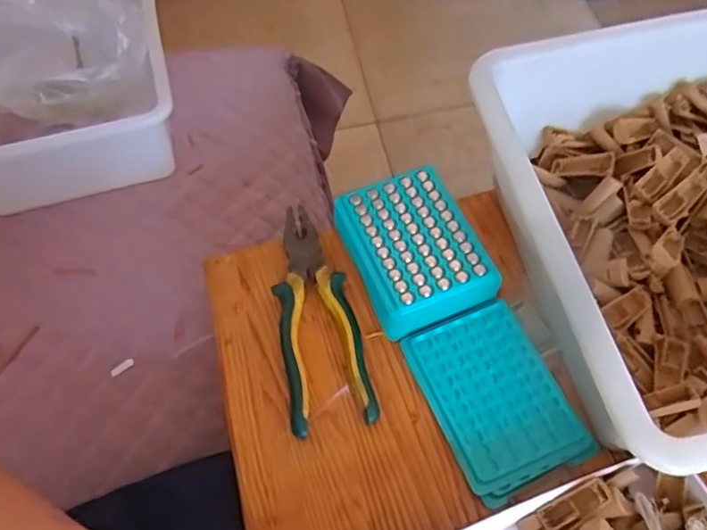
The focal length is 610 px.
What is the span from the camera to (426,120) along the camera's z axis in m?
1.396

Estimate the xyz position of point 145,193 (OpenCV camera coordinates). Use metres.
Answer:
(-0.238, -0.082, 0.693)

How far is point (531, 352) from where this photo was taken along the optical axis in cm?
47.1

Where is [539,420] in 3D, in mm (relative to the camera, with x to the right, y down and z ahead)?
(135, 113, 443)

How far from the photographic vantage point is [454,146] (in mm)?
1396

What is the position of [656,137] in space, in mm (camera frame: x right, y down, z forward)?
(253, -106, 508)

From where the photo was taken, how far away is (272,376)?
1.615 feet

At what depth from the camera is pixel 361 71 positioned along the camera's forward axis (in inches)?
58.90

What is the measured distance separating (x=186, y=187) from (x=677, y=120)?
0.500 metres

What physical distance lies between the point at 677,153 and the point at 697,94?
7.1 cm

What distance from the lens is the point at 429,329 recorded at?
488mm

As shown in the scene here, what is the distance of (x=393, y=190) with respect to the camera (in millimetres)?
524

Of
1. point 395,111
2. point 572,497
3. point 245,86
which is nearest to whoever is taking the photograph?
point 572,497

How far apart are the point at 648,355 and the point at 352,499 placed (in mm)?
232

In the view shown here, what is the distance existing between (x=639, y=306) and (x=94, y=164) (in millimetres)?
542

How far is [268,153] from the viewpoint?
73.8 centimetres

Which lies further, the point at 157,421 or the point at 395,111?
the point at 395,111

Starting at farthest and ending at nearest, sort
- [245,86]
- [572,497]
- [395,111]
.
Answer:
[395,111] > [245,86] > [572,497]

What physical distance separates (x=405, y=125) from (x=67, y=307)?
3.120ft

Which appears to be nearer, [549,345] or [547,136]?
[549,345]

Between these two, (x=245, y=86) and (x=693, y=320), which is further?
(x=245, y=86)

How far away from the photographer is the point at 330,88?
0.974 meters

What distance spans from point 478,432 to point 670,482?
0.128 metres
